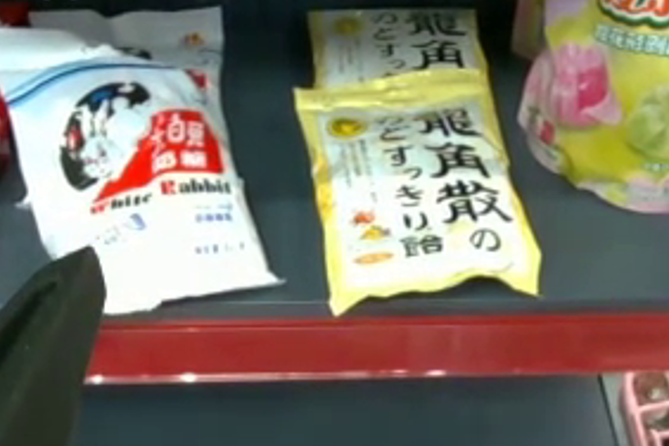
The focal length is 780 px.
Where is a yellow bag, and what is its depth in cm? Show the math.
Pixel: (423, 214)
Opposite edges: (319, 207), (509, 178)
Apparent size = √((509 - 319)² + (207 - 178)²) = 192 px
Actual size ≈ 12.1 cm
Distance from the camera = focal length × actual size / apparent size = 780 × 12.1 / 192 = 49.2 cm
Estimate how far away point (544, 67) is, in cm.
49.9
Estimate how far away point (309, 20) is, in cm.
59.9
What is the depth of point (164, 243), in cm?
42.9
